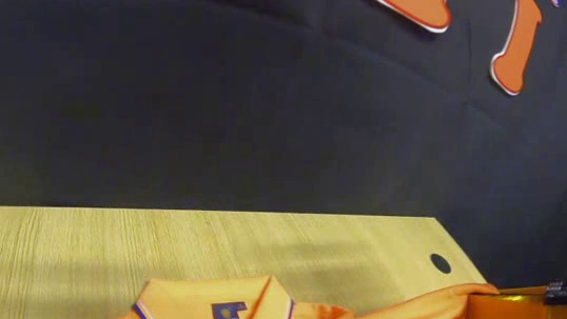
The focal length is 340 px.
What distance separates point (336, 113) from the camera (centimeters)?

The estimated depth of point (336, 113) from the camera is 43.9 cm.

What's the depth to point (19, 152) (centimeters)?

Point (19, 152) appears at a camera distance of 30.6 cm.

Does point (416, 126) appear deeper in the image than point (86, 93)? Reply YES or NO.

YES

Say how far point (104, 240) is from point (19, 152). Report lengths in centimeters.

The distance from point (104, 240) to point (19, 152) is 16.7 cm.

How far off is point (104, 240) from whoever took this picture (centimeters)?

The photo places point (104, 240) at a depth of 35.6 cm.

